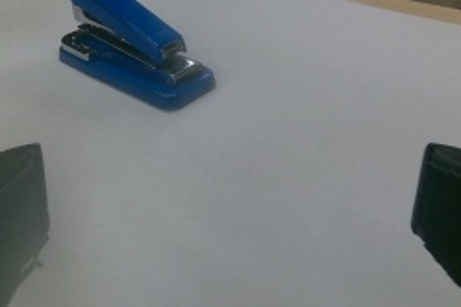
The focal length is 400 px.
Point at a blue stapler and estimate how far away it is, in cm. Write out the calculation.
Pixel: (124, 49)
Endpoints: (115, 85), (149, 11)
Apparent size = sqrt((149 - 115)^2 + (85 - 11)^2) = 81 px
Physical size ≈ 5.6 cm
Distance = focal length * physical size / apparent size = 400 * 5.6 / 81 = 27.7 cm
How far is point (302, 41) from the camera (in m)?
0.335
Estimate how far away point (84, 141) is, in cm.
23.8
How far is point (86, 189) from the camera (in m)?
0.205
